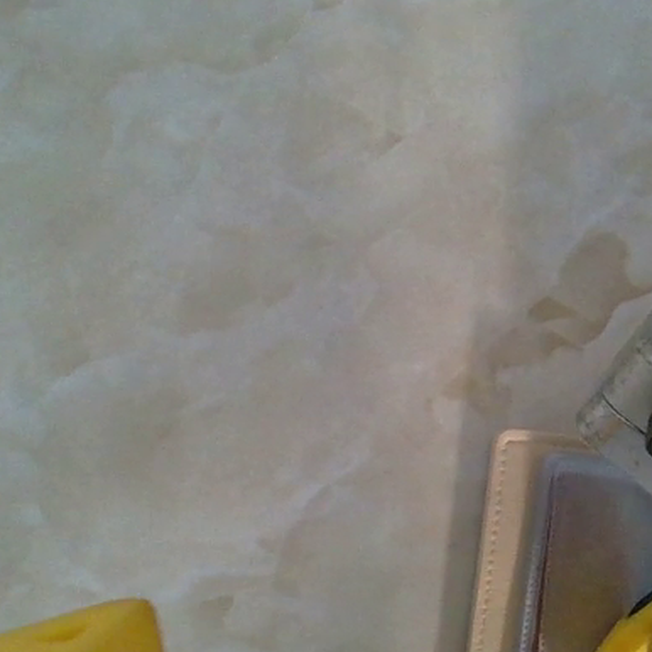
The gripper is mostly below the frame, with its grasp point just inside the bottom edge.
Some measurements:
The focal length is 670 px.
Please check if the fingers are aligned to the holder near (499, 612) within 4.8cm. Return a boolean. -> false
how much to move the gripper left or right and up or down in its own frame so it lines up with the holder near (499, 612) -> right 2.9cm / down 7.7cm
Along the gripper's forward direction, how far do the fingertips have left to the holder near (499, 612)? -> roughly 8.4cm
